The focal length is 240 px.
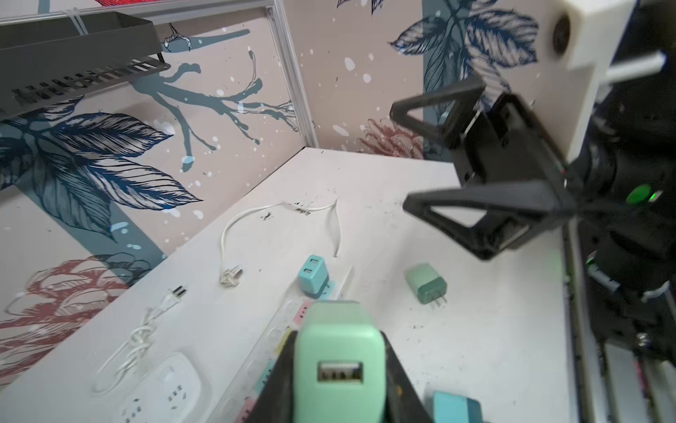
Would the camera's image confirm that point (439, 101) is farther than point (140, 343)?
No

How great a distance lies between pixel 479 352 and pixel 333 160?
58.1 centimetres

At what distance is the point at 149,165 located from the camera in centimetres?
52.7

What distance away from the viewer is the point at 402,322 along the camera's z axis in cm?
33.9

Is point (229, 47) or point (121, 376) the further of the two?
point (229, 47)

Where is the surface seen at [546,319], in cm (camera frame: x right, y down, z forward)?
(27.1, 13.6, 30.6)

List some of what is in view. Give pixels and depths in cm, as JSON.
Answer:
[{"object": "plug", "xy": [340, 366], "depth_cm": 6.5}]

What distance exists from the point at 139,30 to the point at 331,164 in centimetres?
48.8

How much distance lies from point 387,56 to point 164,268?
0.70 m

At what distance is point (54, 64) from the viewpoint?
0.952ft

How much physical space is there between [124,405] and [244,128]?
60.2cm

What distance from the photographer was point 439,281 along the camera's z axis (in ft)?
1.13

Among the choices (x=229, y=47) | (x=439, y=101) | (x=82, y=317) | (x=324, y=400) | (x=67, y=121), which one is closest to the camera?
(x=324, y=400)

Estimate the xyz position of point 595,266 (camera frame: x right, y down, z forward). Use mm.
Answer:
(349, 76, 319)

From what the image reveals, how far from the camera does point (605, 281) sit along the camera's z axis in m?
0.31

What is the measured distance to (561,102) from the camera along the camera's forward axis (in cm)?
15.1

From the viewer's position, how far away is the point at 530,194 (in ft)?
0.45

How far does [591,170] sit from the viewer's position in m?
0.17
